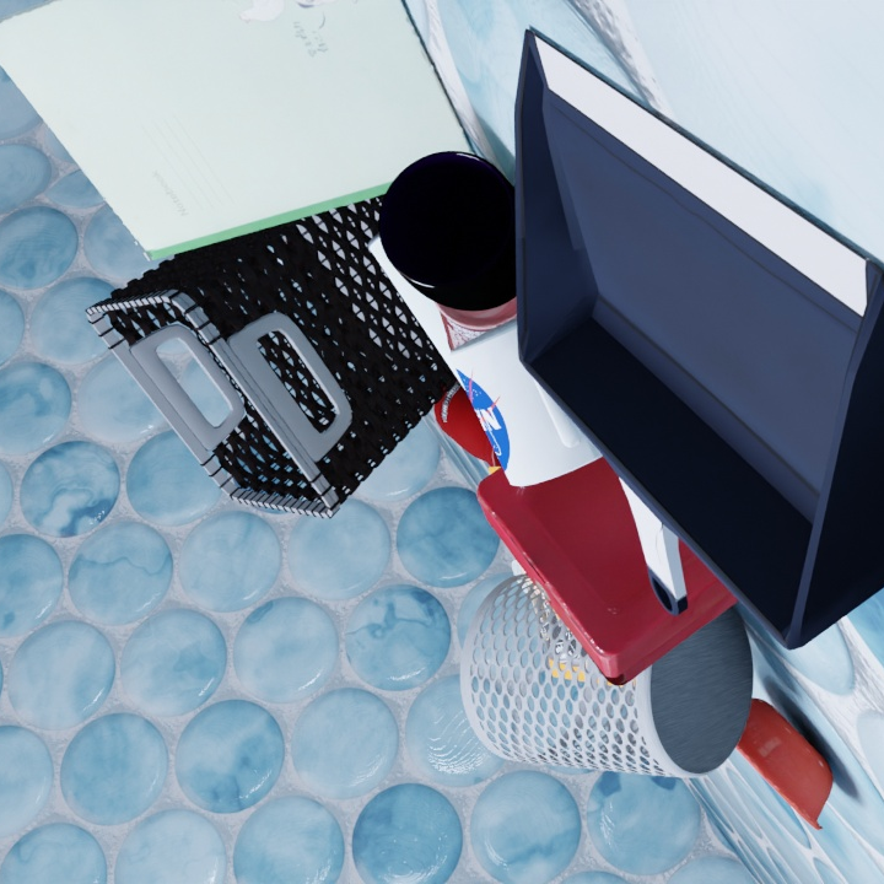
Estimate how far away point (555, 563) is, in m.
1.00
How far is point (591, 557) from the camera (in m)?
0.71
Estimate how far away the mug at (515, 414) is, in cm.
67.7
